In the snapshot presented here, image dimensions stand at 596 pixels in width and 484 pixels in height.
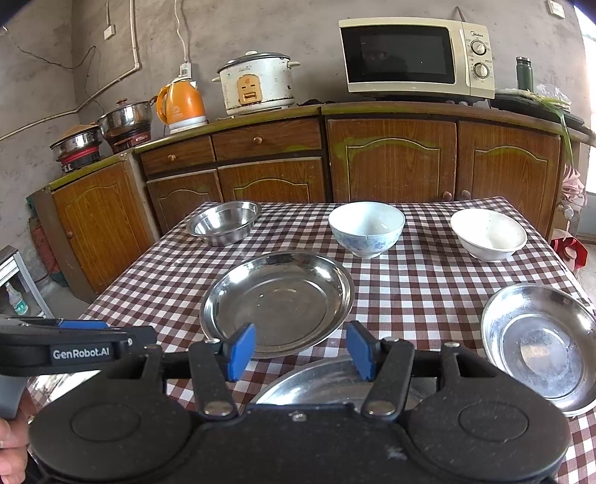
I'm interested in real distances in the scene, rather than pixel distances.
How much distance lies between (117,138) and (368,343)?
1392 millimetres

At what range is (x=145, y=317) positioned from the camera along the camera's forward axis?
0.395m

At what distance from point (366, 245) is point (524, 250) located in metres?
0.321

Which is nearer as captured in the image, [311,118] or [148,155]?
[311,118]

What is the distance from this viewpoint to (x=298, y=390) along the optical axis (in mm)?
253

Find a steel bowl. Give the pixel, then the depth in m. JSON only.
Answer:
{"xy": [224, 222], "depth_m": 0.614}

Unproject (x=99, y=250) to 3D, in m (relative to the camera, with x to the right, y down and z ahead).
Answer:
(-0.885, -0.049, 0.993)

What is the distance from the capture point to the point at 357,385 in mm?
253

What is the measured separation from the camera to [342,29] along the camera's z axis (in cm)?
58.8

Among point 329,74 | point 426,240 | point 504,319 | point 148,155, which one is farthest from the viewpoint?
point 329,74

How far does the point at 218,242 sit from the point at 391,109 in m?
0.552

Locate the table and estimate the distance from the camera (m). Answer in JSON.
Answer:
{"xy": [428, 298], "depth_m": 0.356}

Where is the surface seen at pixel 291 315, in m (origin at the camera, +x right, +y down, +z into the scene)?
(-0.011, 0.074, 0.370)

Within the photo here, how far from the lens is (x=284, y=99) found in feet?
2.836

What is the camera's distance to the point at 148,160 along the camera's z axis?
0.937 meters

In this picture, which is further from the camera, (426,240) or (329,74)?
(329,74)

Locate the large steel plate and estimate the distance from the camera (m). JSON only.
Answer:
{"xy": [278, 302], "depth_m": 0.395}

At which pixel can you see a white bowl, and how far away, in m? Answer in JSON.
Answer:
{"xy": [487, 233], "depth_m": 0.443}

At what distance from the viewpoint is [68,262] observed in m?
1.028

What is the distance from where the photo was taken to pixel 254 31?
0.960m

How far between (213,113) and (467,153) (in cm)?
119.4

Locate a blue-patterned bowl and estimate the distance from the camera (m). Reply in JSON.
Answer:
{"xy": [366, 227], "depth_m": 0.496}
